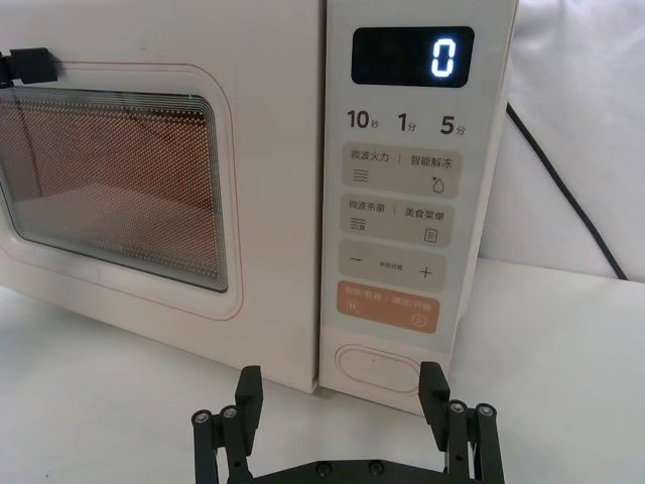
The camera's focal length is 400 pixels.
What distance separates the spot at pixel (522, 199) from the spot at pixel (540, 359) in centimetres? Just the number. 20.6
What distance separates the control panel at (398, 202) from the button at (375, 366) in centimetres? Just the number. 10.8
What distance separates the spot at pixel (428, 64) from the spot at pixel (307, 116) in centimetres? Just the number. 6.3
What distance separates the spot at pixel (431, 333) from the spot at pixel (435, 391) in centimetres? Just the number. 7.0
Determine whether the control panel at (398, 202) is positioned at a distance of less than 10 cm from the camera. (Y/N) N
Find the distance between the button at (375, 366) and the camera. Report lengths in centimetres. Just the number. 24.7
